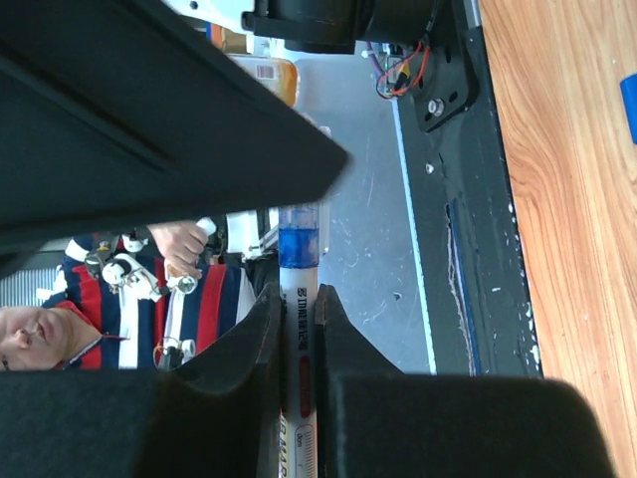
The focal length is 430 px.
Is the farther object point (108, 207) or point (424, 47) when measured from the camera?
point (424, 47)

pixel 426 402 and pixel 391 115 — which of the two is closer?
pixel 426 402

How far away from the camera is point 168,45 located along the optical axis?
0.255ft

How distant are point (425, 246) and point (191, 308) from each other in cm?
77.2

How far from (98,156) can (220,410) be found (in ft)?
0.18

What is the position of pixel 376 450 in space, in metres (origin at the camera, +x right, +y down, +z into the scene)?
(0.004, 0.015, 0.030)

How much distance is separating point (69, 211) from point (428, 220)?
1.093 feet

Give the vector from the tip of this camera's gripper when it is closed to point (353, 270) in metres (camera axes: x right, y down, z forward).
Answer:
(0.050, 0.021, 0.392)

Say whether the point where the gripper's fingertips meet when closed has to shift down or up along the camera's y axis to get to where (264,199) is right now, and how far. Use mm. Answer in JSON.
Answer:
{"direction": "up", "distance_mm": 26}

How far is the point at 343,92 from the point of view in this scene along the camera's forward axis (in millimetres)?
541

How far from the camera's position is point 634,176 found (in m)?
0.21

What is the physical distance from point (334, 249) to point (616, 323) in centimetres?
40.6

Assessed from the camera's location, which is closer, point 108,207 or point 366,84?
point 108,207

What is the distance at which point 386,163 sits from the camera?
44.5cm

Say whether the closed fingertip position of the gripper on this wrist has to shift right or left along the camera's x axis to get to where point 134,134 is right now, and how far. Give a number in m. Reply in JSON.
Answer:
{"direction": "left", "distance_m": 0.029}

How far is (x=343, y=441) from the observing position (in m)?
0.03

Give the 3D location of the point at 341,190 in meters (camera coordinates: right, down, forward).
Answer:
(0.031, -0.064, 0.565)

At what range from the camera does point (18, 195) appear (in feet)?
0.25

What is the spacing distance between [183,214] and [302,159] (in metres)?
0.03

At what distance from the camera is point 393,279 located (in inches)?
17.61

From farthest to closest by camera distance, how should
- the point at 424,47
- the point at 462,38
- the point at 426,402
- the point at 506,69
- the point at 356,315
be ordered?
the point at 356,315, the point at 424,47, the point at 462,38, the point at 506,69, the point at 426,402

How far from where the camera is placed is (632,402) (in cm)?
21.7

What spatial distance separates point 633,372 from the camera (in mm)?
216

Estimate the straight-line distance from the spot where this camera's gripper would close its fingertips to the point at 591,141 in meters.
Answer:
0.19

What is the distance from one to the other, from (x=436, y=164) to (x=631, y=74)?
174 mm

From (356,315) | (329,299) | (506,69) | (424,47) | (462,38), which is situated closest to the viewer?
(329,299)

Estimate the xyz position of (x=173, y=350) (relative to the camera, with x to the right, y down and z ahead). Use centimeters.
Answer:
(-33.3, 25.5, 98.6)
